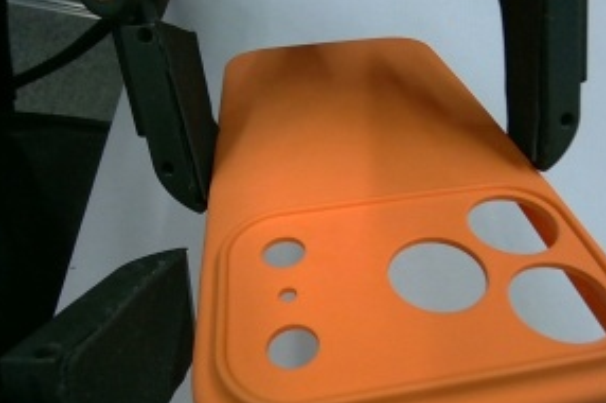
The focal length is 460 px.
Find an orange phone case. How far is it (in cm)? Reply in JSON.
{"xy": [365, 149], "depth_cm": 10.0}
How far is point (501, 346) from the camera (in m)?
0.061
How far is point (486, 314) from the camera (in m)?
0.065
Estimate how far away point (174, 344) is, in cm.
9.6
